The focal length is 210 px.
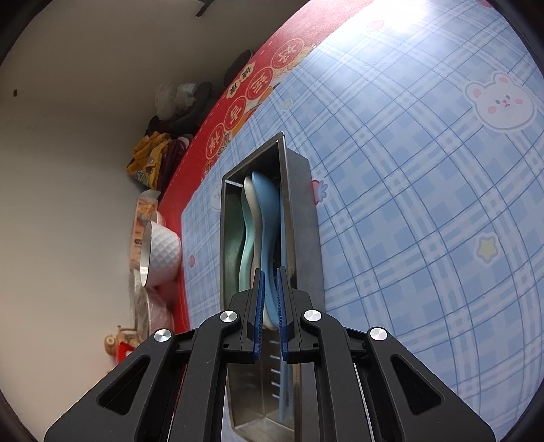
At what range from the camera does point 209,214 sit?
1.092ft

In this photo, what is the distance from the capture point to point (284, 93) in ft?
0.778

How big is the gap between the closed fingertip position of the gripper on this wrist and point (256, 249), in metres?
0.060

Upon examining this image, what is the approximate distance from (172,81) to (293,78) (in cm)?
88.1

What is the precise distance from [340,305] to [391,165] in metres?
0.107

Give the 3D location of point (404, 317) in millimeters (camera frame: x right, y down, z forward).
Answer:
(85, 57, 102)

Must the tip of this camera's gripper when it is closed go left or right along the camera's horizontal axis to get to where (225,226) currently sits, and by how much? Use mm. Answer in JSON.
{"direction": "left", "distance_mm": 44}

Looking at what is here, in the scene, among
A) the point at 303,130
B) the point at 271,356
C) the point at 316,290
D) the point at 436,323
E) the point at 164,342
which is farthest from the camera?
the point at 303,130

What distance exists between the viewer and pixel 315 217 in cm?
16.7

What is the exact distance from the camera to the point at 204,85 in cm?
82.8

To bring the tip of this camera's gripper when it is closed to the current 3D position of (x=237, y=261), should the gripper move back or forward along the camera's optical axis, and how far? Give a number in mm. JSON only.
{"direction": "forward", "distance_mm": 70}

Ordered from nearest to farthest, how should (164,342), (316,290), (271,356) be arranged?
(164,342) → (316,290) → (271,356)

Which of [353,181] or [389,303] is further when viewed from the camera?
[353,181]

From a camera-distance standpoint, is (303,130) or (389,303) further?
(303,130)

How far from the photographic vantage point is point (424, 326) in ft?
0.294

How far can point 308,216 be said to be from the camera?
0.158m

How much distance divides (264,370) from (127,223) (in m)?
0.833

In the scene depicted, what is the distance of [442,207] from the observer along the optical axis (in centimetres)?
9.5

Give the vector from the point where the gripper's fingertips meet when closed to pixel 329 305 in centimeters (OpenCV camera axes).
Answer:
(4.5, 2.4, 1.7)

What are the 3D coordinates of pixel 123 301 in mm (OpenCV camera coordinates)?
(-519, 270, 585)

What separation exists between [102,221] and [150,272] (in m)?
0.557

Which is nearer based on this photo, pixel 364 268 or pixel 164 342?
pixel 164 342

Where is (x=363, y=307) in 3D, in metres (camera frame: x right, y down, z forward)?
(0.065, 0.056, 0.125)

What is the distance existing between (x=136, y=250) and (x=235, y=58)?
102.9 centimetres

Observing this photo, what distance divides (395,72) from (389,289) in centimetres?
17.9

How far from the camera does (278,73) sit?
0.260 meters

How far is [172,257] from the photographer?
39.2cm
